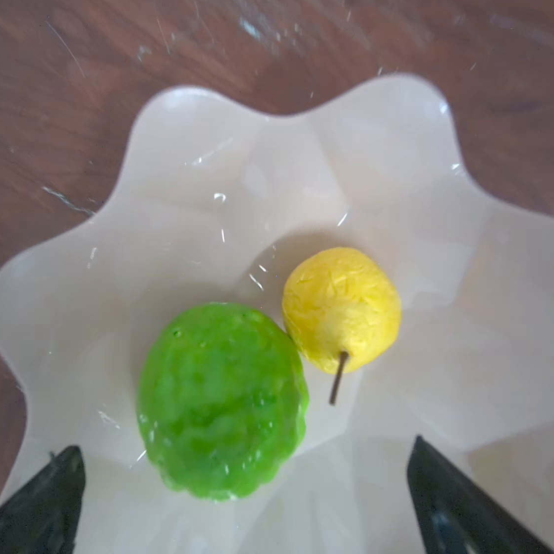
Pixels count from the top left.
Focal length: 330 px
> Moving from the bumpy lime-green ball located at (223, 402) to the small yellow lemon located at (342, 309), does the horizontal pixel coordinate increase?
yes
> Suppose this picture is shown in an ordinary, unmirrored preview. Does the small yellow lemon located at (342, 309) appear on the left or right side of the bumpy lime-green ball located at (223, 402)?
right
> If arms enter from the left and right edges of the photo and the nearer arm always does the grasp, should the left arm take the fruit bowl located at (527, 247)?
no
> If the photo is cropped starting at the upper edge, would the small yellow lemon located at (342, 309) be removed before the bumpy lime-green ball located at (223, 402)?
yes
